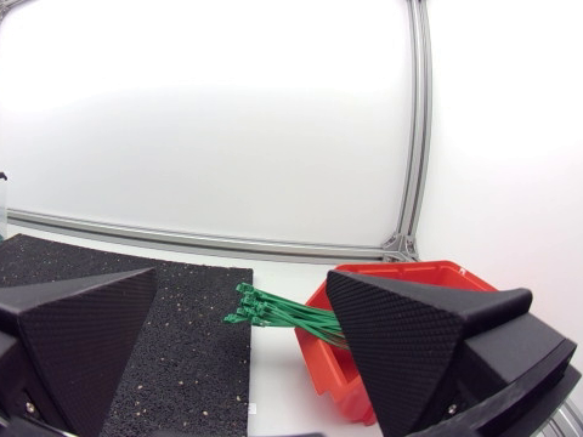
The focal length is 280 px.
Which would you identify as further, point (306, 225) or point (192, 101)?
point (306, 225)

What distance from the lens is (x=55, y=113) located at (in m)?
0.49

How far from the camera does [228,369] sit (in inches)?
10.56

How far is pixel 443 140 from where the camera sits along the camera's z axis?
0.54 m

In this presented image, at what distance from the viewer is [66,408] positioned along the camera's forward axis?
3.6 cm

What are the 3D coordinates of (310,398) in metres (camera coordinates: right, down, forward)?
(0.029, 0.196, 0.256)

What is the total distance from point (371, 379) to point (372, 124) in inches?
24.67

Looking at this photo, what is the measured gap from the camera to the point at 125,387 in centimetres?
20.0

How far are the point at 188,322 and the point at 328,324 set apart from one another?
185 mm

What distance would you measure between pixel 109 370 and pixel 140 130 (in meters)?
0.62

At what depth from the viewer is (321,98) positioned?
58.5cm

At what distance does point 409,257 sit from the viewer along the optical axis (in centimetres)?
61.6

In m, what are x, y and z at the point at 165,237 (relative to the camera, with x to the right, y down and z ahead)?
(-0.282, 0.045, 0.578)

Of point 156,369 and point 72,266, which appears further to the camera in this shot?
point 72,266

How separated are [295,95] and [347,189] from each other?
0.25 m

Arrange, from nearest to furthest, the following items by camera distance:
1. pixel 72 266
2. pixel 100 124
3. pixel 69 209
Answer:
pixel 72 266
pixel 100 124
pixel 69 209

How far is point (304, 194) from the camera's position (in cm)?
63.8
